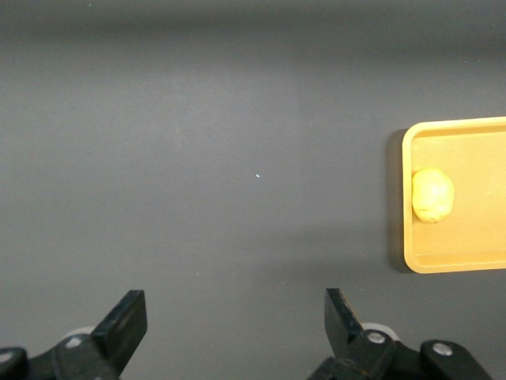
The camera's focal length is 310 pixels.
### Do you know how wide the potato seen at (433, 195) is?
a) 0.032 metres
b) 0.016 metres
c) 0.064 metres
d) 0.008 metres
c)

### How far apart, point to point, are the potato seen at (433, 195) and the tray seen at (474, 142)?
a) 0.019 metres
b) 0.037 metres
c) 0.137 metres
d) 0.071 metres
c)

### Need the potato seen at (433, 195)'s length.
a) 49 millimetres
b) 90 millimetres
b)

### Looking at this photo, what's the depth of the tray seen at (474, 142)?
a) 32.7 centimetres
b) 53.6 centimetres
b)

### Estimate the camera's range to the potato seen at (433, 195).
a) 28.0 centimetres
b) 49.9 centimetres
b)

